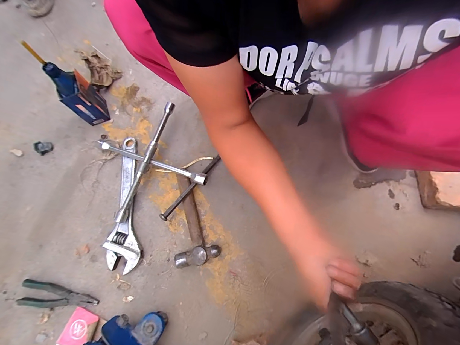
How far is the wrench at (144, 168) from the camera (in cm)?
58.1
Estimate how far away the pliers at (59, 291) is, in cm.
50.8
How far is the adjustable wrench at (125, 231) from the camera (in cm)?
57.0
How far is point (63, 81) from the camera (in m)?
0.53
